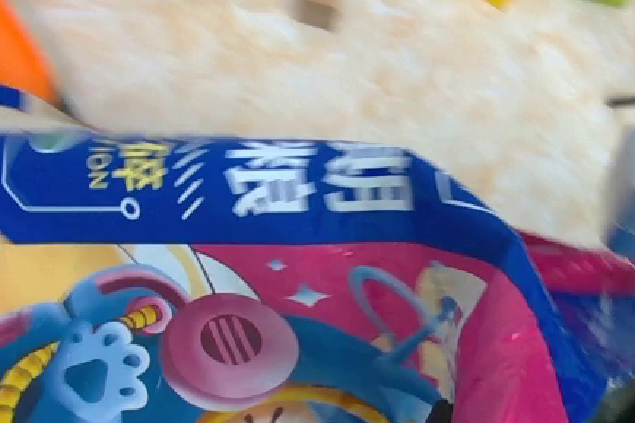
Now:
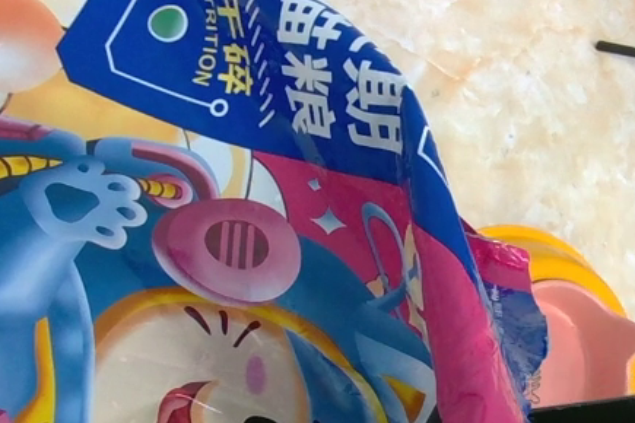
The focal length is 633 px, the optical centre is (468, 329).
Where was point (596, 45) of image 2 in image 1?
[609, 104]
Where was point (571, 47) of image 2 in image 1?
[584, 114]
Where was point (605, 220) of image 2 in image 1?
out of view
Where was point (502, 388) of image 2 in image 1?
moved
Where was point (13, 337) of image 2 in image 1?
out of view
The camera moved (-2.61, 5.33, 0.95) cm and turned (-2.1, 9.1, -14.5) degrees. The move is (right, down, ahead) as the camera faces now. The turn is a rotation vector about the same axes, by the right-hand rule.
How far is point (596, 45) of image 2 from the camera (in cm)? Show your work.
Same point in image 1: (609, 104)
Lens distortion: small
With the camera's turn undone = (609, 104) rotated by (2.1, -9.1, 14.5) degrees = (562, 114)
Shift in y = 114 - 45 = 69 px
Pixels from centre = 114 - 329 = -215 px
Depth = (focal length · move down - pixels from centre · move ahead) / shift = (633 · 5.33 - (-215) · 0.95) / 69 = (3373.89 - (-204.25)) / 69 = 3578.14 / 69 = 51.9 cm
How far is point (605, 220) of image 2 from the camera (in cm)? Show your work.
Same point in image 1: out of view, so can't triangulate
Estimated depth ≈ 51.2 cm
